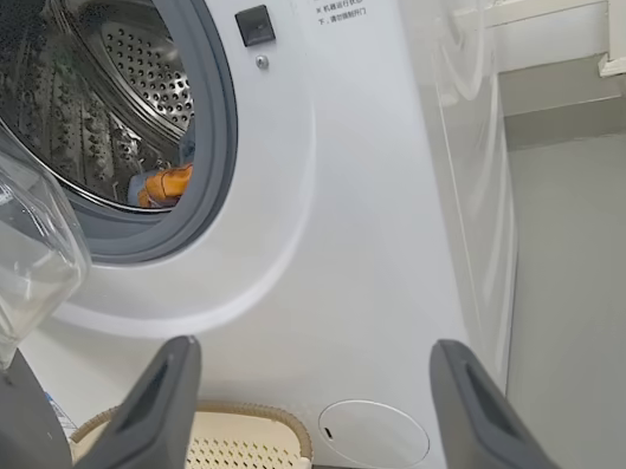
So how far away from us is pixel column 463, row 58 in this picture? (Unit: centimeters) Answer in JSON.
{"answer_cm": 47.1}

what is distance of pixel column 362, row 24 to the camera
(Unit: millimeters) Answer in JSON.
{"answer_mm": 323}

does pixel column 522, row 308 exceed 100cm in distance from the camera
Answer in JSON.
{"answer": false}

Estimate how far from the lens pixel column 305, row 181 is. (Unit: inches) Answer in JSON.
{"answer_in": 15.7}

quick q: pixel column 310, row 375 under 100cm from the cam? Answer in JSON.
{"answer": true}

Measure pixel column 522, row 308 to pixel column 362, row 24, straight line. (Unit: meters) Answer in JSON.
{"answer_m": 0.493}

